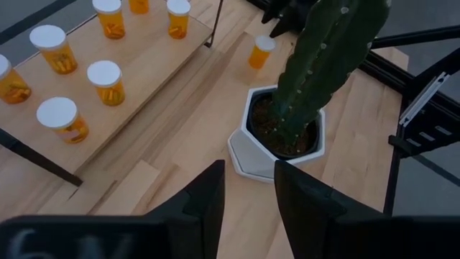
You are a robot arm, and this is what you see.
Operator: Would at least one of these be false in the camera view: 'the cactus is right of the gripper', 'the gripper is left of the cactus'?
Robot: No
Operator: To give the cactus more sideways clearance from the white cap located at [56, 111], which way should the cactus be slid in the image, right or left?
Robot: Right
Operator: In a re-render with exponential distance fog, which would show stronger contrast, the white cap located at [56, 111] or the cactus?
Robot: The cactus
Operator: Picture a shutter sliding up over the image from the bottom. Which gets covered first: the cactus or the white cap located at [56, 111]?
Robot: The white cap
